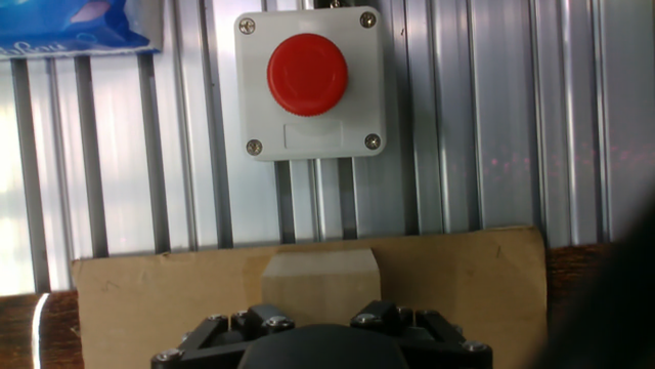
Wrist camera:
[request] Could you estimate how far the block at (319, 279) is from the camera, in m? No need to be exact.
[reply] 0.21 m.
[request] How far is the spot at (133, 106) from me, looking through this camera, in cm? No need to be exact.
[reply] 29 cm.
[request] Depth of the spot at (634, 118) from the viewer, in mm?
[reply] 287 mm.
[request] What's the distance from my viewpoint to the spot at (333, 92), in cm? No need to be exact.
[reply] 19 cm.
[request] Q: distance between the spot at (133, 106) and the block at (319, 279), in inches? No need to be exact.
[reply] 7 in.
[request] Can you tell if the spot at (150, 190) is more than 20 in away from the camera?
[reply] No.
